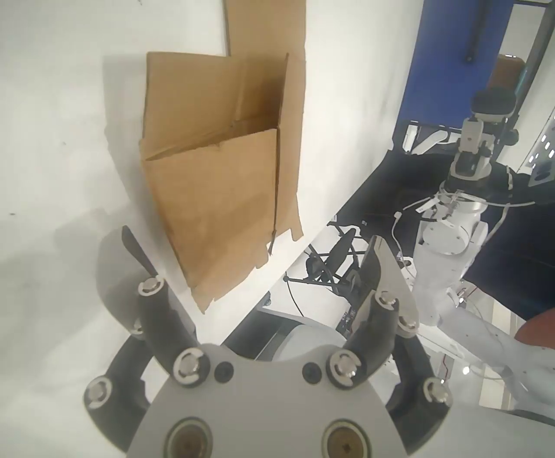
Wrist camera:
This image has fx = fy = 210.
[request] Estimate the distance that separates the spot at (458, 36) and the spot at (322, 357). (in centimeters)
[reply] approx. 62.5 cm
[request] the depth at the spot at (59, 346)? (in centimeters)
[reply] approx. 10.5 cm
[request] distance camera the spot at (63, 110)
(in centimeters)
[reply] approx. 7.4 cm
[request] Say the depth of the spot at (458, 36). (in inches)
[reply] approx. 14.0 in
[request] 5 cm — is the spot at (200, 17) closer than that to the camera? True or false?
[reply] false
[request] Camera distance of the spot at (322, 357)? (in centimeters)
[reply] approx. 6.1 cm
